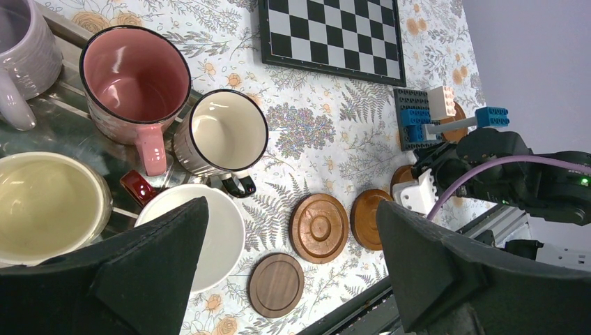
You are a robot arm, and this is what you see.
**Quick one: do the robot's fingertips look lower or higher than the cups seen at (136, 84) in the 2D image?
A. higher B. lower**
B

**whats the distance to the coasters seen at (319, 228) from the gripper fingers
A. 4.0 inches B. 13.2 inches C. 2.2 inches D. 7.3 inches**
B

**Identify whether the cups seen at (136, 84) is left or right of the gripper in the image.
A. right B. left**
B

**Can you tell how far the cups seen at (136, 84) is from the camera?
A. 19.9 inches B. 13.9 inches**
B

